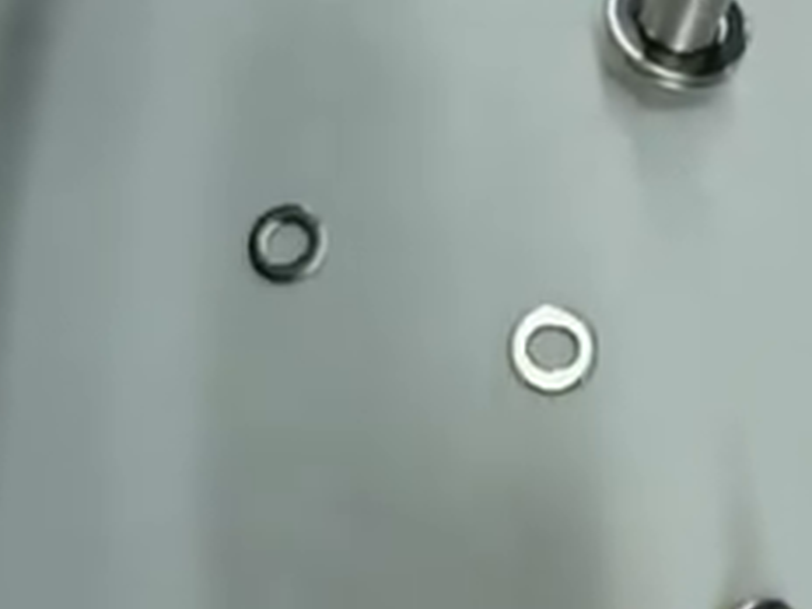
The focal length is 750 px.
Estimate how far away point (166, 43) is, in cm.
18.2
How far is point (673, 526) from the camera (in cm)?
15.8
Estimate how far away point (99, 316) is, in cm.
16.7
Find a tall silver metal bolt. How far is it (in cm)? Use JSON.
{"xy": [673, 22], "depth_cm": 15.4}
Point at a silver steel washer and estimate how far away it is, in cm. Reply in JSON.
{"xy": [551, 320], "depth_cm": 16.7}
